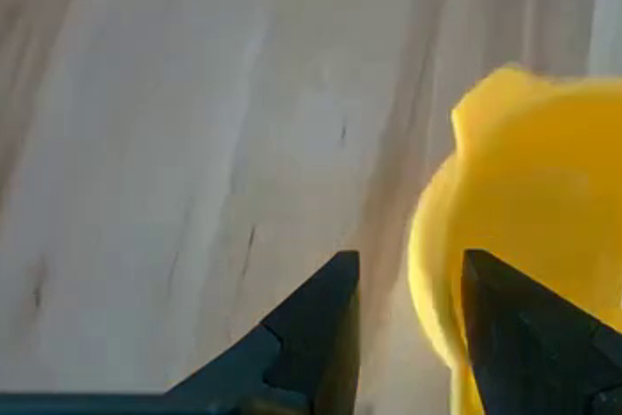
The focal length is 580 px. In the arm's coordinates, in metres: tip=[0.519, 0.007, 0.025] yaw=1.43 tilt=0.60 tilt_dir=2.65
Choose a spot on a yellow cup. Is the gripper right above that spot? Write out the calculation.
Yellow cup: at (596, 183)
Going straight down, the gripper lands at: (379, 283)
Offset right in the image ≈ 0.048 m
Offset up in the image ≈ 0.023 m
Image right, in the arm's axes = (cos(yaw), sin(yaw)) = (cos(1.43), sin(1.43)) = (0.140, 0.990)
Image up, in the arm's axes = (-sin(yaw), cos(yaw)) = (-0.990, 0.140)
Move = offset right * image right + offset up * image up = 0.048 * (0.140, 0.990) + 0.023 * (-0.990, 0.140) = (-0.016, 0.051) m
Goal = tip + move = (0.519, 0.007) + (-0.016, 0.051) = (0.503, 0.058) m
Length of the move = sqrt((-0.016)^2 + 0.051^2) = 0.053 m
Lined up (within 0.02 m)? 0.053 >= 0.02, so no
